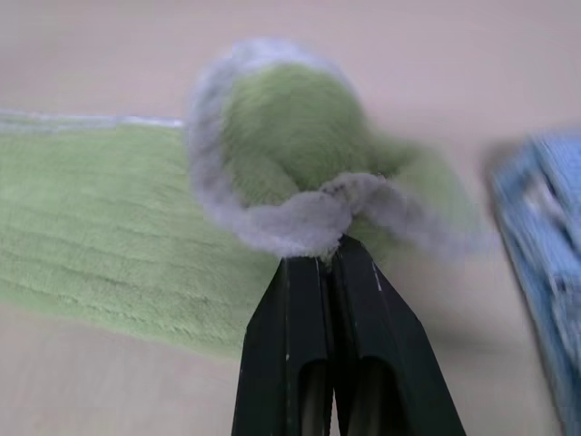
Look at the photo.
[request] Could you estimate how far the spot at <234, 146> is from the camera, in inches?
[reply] 4.0 inches
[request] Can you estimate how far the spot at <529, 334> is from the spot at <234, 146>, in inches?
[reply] 4.6 inches
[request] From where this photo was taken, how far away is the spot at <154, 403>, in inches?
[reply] 5.1 inches
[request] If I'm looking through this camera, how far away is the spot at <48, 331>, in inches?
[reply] 5.9 inches
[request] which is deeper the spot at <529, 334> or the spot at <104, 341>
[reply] the spot at <104, 341>
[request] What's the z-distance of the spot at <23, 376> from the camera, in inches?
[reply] 5.8 inches
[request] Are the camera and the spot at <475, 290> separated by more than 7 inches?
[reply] no
